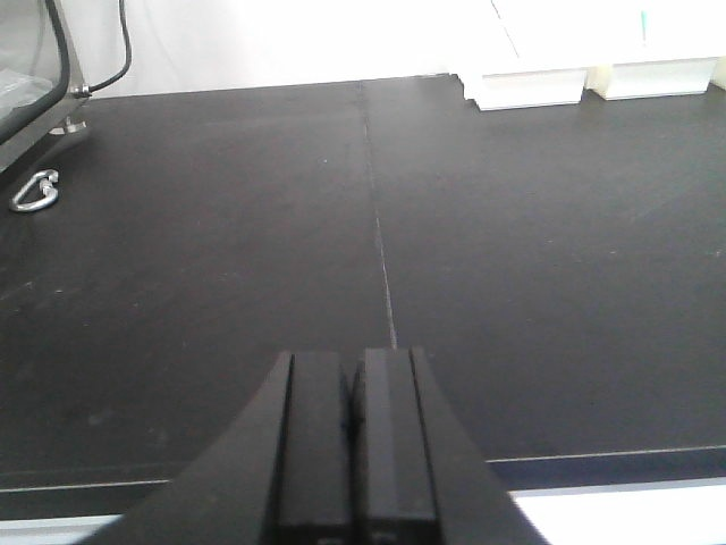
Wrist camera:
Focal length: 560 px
depth order the surface at 541,326 vs the surface at 518,224 - farther: The surface at 518,224
nearer item, the surface at 452,435 vs the surface at 518,323: The surface at 452,435
the surface at 321,214 range from camera: 517 mm
the surface at 242,176 depth value: 607 mm
measured distance the surface at 321,214 to the surface at 541,326: 231 mm
